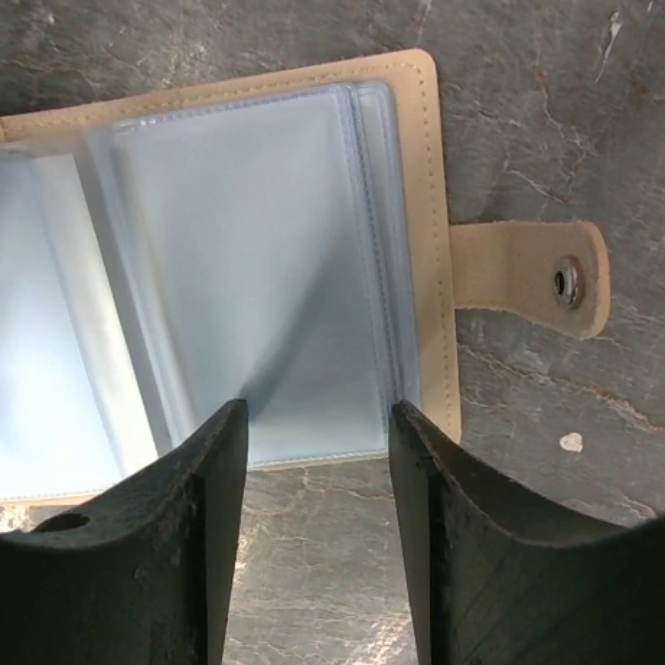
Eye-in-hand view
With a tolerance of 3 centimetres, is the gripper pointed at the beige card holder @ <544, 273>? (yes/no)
no
